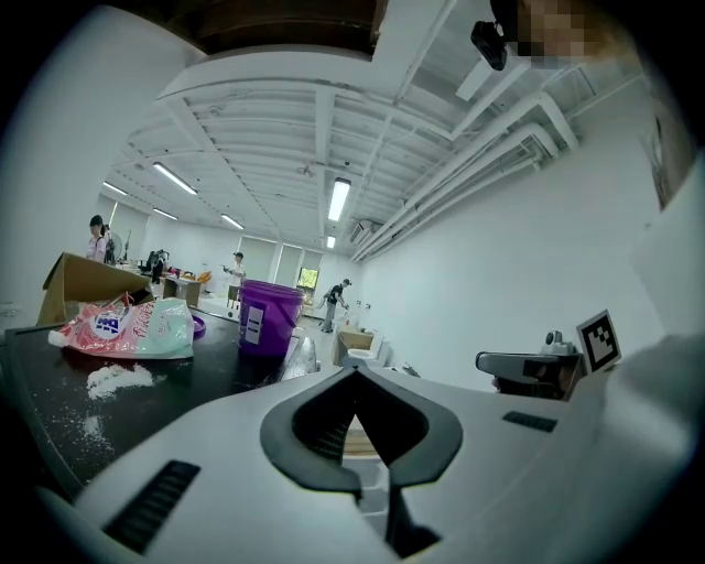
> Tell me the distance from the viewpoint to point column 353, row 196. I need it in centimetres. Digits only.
235.6
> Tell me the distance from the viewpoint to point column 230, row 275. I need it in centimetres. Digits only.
361.1
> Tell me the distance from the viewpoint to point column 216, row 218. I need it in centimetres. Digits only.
362.8
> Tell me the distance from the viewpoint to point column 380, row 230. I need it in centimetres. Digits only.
283.6
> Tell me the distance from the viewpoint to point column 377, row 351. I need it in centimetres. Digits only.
244.9
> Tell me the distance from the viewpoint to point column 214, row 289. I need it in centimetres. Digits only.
365.4
